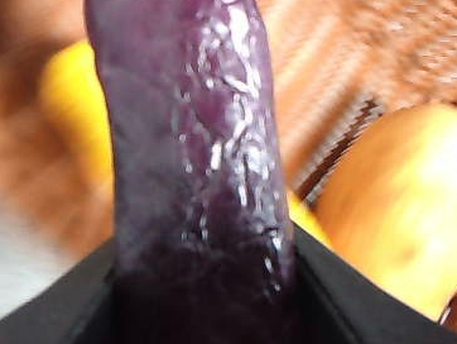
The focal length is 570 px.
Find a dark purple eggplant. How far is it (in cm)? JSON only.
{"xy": [177, 30], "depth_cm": 10.3}
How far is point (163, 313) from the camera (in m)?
0.10
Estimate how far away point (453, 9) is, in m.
0.29
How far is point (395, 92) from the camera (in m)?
0.32
